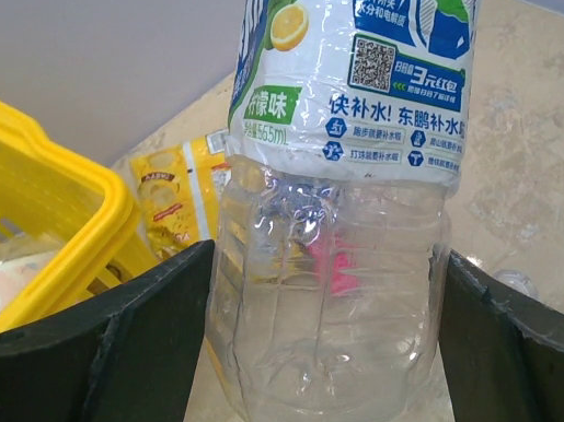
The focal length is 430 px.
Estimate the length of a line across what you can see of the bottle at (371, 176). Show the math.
Real size: about 6.0 cm
Edge pixels: (230, 159), (457, 187)
Apparent size = sqrt((457 - 230)^2 + (187 - 159)^2) = 229 px
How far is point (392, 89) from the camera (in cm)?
9.7
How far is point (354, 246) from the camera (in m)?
0.100
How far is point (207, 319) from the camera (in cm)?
12.1
